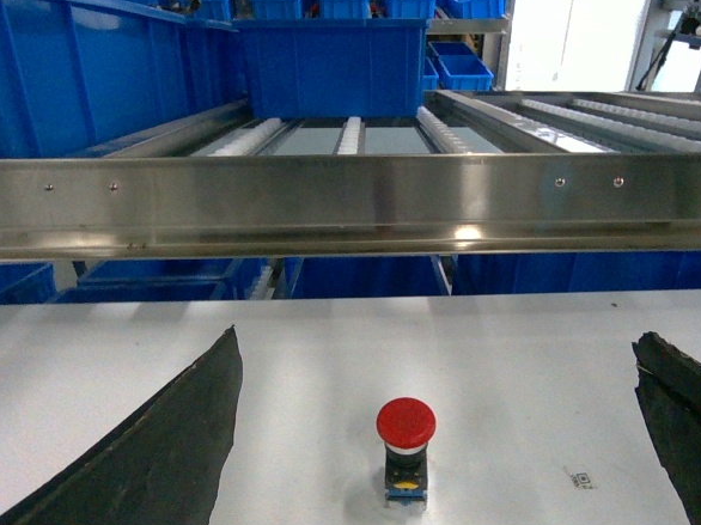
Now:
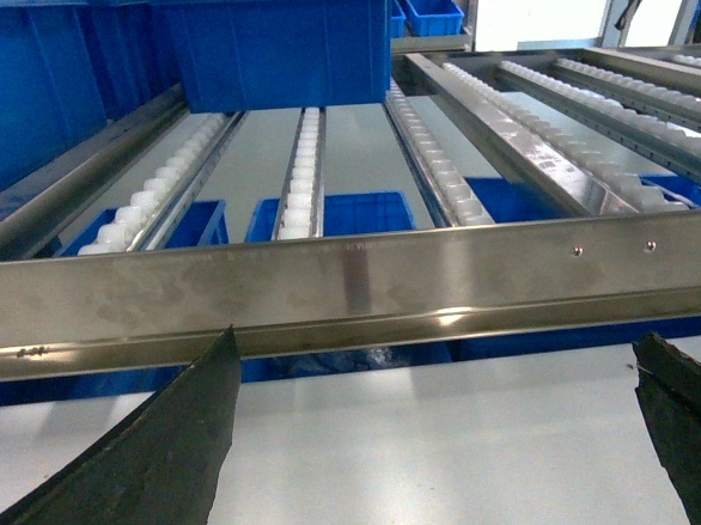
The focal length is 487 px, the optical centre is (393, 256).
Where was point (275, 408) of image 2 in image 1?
[316, 315]
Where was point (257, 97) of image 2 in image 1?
[309, 106]
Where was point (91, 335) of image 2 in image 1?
[189, 223]
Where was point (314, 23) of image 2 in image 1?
[361, 46]
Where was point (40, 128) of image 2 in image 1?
[143, 108]
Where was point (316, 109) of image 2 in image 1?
[358, 118]
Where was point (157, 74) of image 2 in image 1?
[227, 88]
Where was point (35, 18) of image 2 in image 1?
[152, 27]
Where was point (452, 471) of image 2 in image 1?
[458, 360]
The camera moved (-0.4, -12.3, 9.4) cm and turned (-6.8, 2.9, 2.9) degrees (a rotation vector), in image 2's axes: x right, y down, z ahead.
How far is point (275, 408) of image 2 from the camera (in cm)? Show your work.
In image 1: (316, 315)
Lens distortion: small
Corrected for the turn = (316, 315) rotated by (6.8, -2.9, -2.9) degrees = (293, 262)
Disparity in y = 262 − 408 = -146 px
Pixels from centre = 262 − 256 = 6 px
Depth = (focal length × move down − pixels from centre × move ahead) ÷ disparity = (487 × (-12.3) − 6 × 9.4) ÷ (-146) = (-5990.1 − 56.4) ÷ (-146) = -6046.5 ÷ (-146) = 41.4 cm
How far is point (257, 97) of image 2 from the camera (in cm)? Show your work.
In image 1: (309, 106)
Lens distortion: small
Corrected for the turn = (309, 106) rotated by (6.8, -2.9, -2.9) degrees = (269, 43)
Disparity in y = 43 − 97 = -54 px
Pixels from centre = 43 − 256 = -213 px
Depth = (focal length × move down − pixels from centre × move ahead) ÷ disparity = (487 × (-12.3) − (-213) × 9.4) ÷ (-54) = (-5990.1 − (-2002.2)) ÷ (-54) = -3987.9 ÷ (-54) = 73.9 cm
